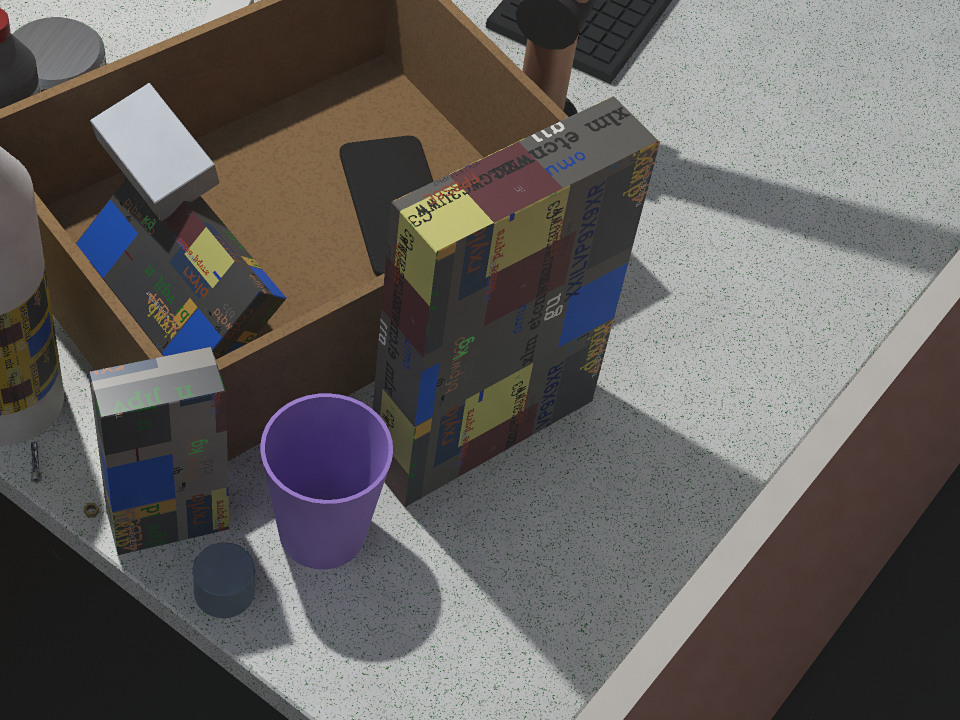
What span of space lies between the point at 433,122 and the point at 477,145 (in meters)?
0.05

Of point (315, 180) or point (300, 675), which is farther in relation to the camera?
point (315, 180)

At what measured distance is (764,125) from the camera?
5.258 feet

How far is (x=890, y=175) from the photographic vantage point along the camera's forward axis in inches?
62.25

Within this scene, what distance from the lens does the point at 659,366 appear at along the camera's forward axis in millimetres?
1427

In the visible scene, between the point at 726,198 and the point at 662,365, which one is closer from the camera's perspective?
the point at 662,365

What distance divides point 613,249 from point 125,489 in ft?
1.23

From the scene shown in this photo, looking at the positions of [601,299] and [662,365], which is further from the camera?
[662,365]

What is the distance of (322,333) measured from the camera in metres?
1.29

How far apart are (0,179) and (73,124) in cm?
28.4

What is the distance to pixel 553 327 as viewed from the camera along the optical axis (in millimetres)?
1262

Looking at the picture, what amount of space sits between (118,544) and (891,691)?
3.549 feet

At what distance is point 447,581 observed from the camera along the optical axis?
1.29 m

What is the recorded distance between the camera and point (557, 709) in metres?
1.24

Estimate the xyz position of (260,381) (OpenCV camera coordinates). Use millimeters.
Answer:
(-159, 16, 1281)

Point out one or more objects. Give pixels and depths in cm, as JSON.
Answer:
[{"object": "box", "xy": [162, 448], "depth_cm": 118.6}]

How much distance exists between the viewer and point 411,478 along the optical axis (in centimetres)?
129.5

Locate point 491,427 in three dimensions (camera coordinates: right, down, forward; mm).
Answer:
(9, 50, 1317)
